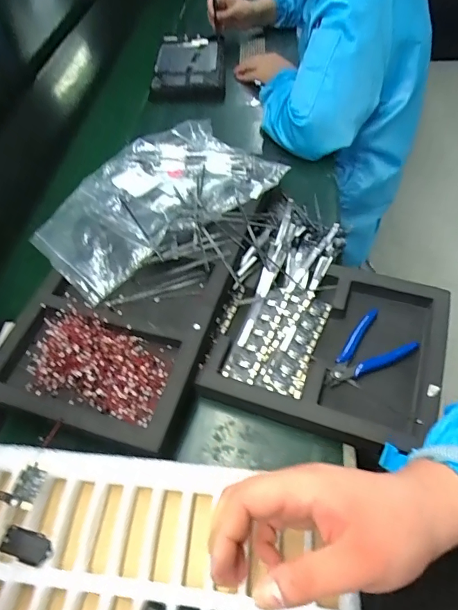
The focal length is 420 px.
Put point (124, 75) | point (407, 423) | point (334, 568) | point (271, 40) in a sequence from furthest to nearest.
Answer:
point (271, 40), point (124, 75), point (407, 423), point (334, 568)

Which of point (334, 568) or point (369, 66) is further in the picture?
point (369, 66)

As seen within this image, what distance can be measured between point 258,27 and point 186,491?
3.421ft

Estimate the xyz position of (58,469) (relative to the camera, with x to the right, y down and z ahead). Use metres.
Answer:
(-0.148, 0.143, 0.368)

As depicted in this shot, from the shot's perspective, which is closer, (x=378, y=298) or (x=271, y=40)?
(x=378, y=298)

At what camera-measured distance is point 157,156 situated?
65.0 centimetres

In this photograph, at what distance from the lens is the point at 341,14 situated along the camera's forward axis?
0.649m

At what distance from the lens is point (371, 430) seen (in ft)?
1.400

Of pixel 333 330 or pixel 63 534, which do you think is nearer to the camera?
pixel 63 534

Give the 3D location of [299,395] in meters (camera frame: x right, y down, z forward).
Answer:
(0.079, 0.101, 0.472)

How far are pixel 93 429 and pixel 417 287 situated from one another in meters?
0.412

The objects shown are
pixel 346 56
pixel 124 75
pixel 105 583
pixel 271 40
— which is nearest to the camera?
pixel 105 583

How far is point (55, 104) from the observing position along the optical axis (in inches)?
37.10

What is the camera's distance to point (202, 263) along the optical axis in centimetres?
53.0

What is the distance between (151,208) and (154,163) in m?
0.111

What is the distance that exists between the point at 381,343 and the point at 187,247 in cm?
27.0

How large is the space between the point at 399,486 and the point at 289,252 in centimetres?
35.1

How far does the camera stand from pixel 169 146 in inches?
25.98

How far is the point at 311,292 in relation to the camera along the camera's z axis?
1.762 feet

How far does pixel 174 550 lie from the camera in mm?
335

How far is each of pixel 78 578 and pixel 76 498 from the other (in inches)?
2.31

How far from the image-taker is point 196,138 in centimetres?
68.4

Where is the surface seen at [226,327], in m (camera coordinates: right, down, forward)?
(-0.003, 0.028, 0.530)
